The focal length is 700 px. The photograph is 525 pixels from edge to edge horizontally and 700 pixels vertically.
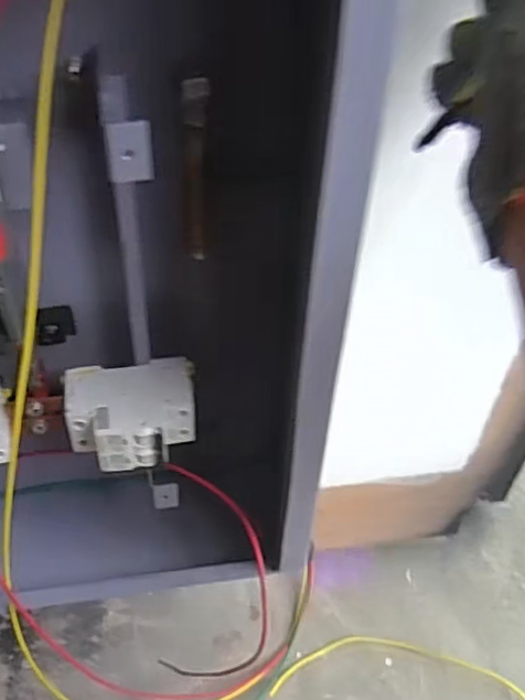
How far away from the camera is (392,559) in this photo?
787 mm

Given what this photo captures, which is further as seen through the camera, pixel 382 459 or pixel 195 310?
pixel 382 459

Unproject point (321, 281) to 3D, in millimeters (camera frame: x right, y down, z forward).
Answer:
(27, -30, 362)

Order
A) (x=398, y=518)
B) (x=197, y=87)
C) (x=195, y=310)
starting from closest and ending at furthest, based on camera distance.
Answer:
(x=197, y=87), (x=195, y=310), (x=398, y=518)

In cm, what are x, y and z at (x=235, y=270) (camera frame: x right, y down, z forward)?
(-2.1, -5.3, 53.4)

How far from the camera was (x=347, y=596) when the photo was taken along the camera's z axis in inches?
29.72

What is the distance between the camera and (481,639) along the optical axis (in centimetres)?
74.3

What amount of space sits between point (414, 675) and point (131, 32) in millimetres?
627

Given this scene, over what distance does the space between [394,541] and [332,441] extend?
0.553ft

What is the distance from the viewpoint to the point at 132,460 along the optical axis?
1.512 feet

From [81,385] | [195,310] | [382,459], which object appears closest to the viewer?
[81,385]

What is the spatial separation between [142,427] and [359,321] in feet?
0.964

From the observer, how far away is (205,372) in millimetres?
562

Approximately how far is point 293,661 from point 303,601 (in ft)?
0.228

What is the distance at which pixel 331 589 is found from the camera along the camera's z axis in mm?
756

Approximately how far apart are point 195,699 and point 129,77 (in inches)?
21.56

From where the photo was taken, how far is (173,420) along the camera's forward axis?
46.6 centimetres

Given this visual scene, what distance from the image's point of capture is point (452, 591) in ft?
2.539

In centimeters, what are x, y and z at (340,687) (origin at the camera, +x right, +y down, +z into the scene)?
(8.4, 34.8, 68.4)

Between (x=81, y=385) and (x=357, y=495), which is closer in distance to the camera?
(x=81, y=385)

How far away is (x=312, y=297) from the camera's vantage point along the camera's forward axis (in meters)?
0.364

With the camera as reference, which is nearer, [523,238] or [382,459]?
[523,238]

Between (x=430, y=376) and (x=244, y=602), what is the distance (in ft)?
0.991
